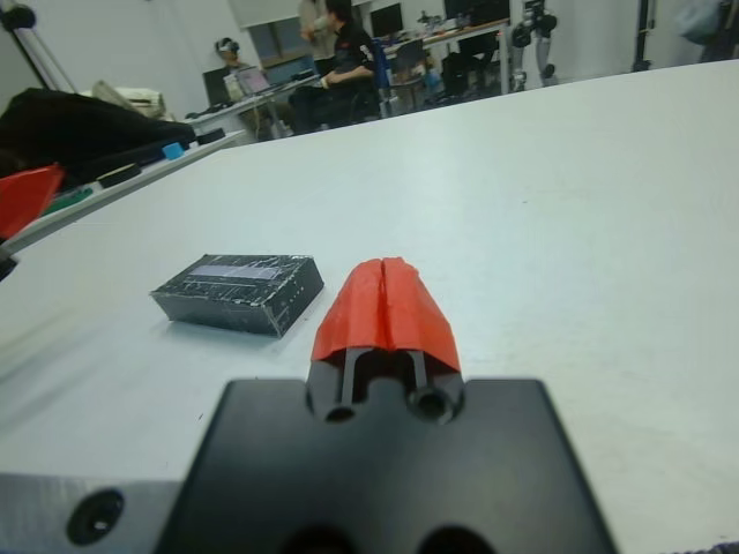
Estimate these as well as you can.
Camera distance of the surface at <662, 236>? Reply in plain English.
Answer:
Roughly 7.7 inches.
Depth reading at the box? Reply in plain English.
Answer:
Looks like 8.9 inches.
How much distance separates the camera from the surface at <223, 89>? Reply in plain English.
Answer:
About 116.6 inches.
